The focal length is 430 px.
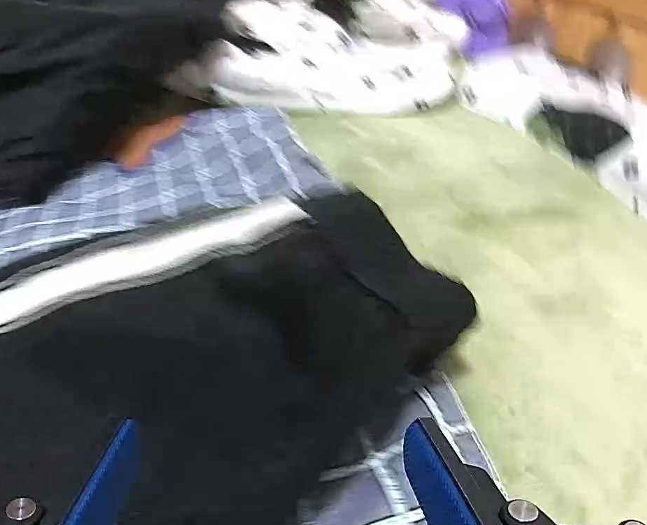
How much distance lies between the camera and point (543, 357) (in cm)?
27.2

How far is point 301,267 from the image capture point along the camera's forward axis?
25.4 cm

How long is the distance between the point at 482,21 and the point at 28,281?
1148 millimetres

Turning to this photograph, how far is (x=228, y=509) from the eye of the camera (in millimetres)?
162

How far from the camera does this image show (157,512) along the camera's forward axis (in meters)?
0.16

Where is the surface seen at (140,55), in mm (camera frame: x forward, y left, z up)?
(445, 210, 257)

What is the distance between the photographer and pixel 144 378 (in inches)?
8.25

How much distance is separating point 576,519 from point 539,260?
245 mm

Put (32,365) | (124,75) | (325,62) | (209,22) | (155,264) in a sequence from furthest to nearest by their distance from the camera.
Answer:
(325,62) > (209,22) > (124,75) > (155,264) > (32,365)

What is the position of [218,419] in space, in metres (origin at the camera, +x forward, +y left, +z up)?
(0.195, 0.050, -0.076)

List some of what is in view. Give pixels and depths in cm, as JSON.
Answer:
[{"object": "green blanket", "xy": [577, 324], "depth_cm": 30.3}]

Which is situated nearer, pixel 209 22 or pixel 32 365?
pixel 32 365

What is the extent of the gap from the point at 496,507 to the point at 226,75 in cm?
65.6

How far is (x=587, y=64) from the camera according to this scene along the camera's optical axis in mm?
872

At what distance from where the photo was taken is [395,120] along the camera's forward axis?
0.65 m

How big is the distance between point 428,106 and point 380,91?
0.329 feet

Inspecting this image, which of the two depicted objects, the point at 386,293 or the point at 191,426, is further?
the point at 386,293

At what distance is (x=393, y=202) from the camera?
42.7 cm
